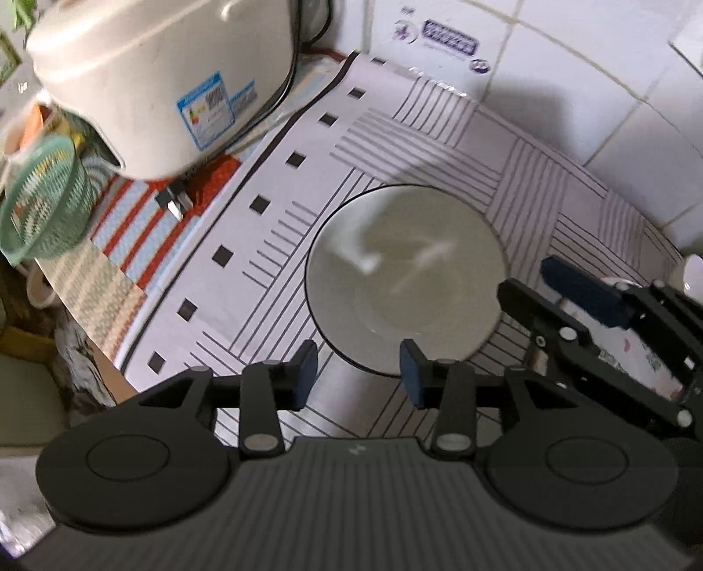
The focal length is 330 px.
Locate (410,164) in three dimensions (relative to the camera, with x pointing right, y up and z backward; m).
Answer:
(0.050, 0.108, -0.296)

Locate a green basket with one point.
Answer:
(44, 202)

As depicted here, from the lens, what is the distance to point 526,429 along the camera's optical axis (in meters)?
0.06

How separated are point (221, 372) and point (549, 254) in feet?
1.01

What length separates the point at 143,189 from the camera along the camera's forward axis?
0.28 meters

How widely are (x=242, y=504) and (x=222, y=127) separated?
1.010 ft

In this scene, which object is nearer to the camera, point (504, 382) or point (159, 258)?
point (504, 382)

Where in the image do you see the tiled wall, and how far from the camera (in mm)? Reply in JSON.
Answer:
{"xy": [570, 96], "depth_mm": 246}

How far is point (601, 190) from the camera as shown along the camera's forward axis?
0.983 ft

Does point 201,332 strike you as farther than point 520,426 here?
Yes

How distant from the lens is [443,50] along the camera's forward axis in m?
0.29

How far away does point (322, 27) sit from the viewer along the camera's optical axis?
31.8 cm

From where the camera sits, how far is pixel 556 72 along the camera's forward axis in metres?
0.23

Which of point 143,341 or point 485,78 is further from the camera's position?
point 485,78

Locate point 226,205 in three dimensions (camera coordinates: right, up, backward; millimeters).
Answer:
(-119, 67, -276)

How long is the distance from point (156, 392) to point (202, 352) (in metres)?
0.17

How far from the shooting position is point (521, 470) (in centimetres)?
4.9

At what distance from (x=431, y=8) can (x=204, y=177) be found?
0.29 m

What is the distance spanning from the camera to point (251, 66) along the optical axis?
242mm

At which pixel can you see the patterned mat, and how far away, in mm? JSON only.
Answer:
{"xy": [272, 228], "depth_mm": 271}

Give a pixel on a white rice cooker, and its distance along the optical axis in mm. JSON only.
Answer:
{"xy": [162, 83], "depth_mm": 187}
